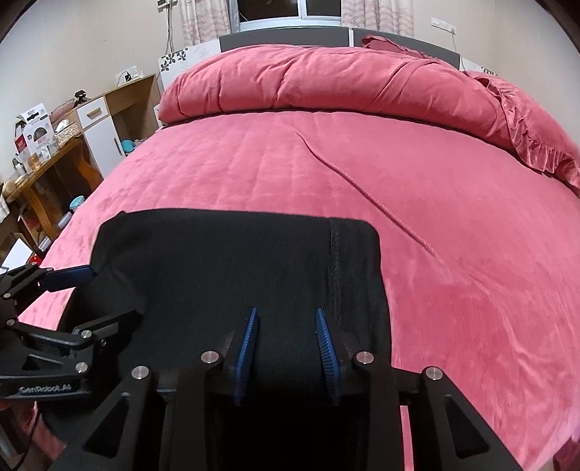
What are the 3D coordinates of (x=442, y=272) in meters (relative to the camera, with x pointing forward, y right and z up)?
(0.188, 0.147, -0.033)

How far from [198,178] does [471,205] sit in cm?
40.9

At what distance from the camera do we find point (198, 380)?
0.188 feet

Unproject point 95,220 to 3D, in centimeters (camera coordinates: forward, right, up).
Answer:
(30.3, -33.9, 3.3)

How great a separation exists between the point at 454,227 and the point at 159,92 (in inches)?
91.08

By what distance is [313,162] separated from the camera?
0.336 m

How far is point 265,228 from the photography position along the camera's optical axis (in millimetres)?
163

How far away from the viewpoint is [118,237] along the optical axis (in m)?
0.173

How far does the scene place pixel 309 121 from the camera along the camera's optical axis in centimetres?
49.2

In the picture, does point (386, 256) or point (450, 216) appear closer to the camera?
point (386, 256)

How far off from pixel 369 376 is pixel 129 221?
0.222 m

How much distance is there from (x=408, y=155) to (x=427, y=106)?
0.938 ft

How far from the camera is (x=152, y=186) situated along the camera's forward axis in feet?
1.116

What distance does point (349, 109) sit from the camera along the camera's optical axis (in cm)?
55.8

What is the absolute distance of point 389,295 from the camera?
7.18 inches

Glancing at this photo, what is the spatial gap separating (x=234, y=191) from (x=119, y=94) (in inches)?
73.28

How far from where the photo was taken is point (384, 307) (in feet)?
0.424

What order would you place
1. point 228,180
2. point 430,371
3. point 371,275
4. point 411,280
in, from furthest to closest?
point 228,180, point 411,280, point 371,275, point 430,371

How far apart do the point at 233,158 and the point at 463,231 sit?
1.165ft

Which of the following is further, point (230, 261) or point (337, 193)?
point (337, 193)

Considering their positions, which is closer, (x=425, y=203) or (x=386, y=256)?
(x=386, y=256)

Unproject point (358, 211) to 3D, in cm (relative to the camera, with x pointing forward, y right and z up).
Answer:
(25.2, 7.6, 2.8)

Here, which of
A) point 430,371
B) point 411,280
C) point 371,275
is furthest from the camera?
point 411,280
